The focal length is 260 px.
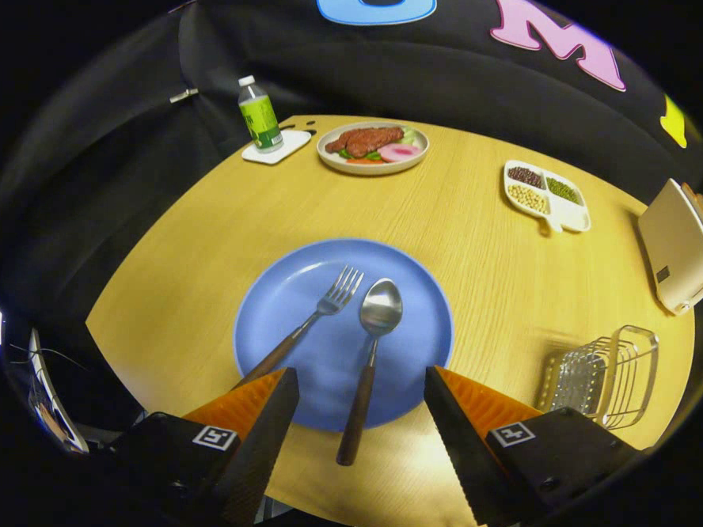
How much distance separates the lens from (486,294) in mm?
240

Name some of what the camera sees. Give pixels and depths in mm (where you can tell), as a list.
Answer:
- wire cutlery holder [606, 374]
- round blue plate [278, 296]: 259 mm
- spoon [370, 356]: 211 mm
- pale wood-grain table [484, 248]: 278 mm
- fork [313, 321]: 239 mm

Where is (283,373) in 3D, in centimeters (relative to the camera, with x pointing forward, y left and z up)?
(13.5, 4.0, -7.3)

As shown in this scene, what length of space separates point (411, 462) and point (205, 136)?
3.460ft

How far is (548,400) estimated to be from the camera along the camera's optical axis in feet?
0.49

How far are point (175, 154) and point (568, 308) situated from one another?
1.04 meters

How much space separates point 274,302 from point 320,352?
0.08 meters

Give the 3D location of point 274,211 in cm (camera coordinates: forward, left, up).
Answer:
(36.0, 11.2, 8.7)

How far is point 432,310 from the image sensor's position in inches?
8.94

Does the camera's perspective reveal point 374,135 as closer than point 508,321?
No

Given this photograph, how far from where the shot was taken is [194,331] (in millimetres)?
254

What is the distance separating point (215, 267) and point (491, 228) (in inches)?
14.22

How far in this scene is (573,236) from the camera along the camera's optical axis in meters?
0.27

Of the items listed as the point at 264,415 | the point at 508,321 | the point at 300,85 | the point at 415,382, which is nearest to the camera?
the point at 264,415

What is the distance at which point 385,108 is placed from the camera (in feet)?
1.83

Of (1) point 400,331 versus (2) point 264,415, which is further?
(1) point 400,331

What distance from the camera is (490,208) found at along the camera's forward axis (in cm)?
32.2

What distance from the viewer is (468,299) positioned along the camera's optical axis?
0.787 ft
